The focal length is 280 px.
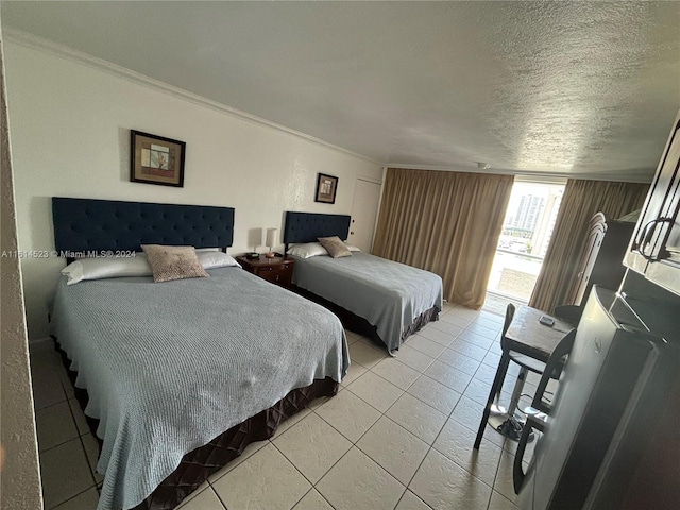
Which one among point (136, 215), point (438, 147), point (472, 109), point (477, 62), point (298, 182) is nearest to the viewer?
point (477, 62)

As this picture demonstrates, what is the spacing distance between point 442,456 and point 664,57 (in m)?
2.36

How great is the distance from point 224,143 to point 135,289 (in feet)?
5.78

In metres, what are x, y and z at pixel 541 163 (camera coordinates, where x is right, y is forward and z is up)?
(2.46, 3.41, 1.12)

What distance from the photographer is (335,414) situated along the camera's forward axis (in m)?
2.08

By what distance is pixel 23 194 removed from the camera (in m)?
2.02

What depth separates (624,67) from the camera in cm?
128

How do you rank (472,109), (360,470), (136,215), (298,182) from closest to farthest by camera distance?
(360,470) < (472,109) < (136,215) < (298,182)

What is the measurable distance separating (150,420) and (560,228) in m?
4.87

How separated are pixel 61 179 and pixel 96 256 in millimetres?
642

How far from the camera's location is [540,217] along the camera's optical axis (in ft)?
18.5

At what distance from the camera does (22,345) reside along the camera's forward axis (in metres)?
0.43

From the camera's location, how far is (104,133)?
2277mm

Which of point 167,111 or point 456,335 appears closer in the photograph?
point 167,111

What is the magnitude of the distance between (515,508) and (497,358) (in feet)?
7.26

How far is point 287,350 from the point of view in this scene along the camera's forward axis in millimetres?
1745

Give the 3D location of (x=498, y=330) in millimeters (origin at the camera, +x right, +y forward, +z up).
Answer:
(2228, 3916, -1065)

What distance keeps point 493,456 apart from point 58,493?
248 cm

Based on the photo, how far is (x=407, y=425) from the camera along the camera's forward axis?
2066 millimetres

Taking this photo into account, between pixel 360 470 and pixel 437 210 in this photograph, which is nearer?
pixel 360 470

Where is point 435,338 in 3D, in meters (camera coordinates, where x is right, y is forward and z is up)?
(1.19, 3.49, -1.04)

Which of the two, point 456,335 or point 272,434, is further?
point 456,335

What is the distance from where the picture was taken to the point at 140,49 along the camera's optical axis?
71.4 inches
